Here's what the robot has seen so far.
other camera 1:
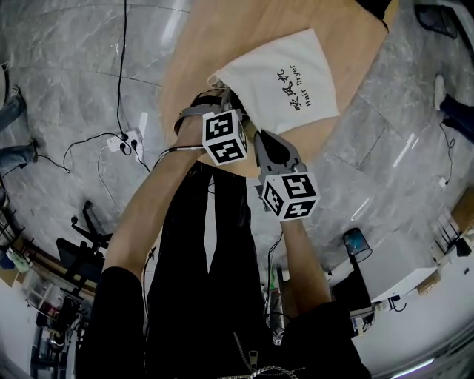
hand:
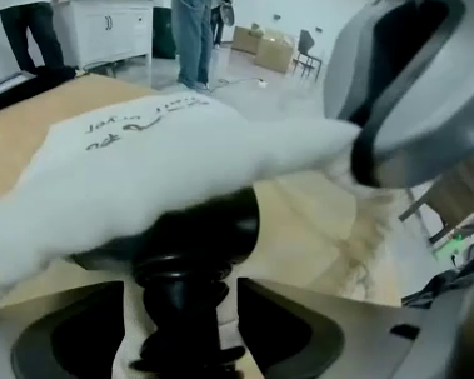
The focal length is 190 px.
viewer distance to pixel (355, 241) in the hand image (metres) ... 0.210
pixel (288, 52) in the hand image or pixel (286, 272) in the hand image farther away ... pixel (288, 52) in the hand image
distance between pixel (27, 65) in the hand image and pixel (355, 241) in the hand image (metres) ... 1.981
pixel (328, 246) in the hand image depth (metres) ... 0.195
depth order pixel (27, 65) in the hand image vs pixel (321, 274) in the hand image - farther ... pixel (27, 65) in the hand image
